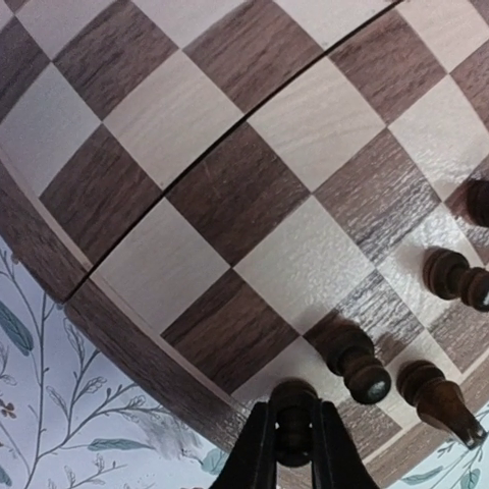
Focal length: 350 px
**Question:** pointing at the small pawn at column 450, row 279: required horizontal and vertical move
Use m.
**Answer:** 0.046 metres to the right, 0.035 metres up.

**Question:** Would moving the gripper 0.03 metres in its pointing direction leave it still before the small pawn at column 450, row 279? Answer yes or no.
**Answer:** No.

